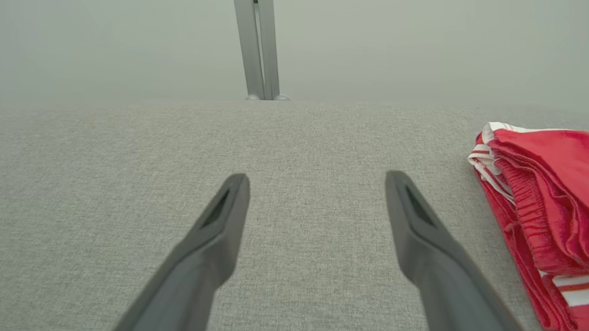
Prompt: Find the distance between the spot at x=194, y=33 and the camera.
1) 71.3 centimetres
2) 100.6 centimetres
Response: 1) 71.3 centimetres

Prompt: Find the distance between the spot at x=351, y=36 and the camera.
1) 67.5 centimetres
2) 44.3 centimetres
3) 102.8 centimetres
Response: 1) 67.5 centimetres

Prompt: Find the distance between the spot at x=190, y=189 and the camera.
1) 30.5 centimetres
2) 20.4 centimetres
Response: 1) 30.5 centimetres

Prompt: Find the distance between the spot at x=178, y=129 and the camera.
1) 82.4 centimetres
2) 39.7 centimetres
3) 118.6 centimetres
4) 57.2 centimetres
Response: 2) 39.7 centimetres

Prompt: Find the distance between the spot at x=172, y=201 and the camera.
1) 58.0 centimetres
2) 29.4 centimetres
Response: 2) 29.4 centimetres

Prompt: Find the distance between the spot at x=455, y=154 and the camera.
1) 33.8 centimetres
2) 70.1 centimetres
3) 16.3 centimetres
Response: 1) 33.8 centimetres

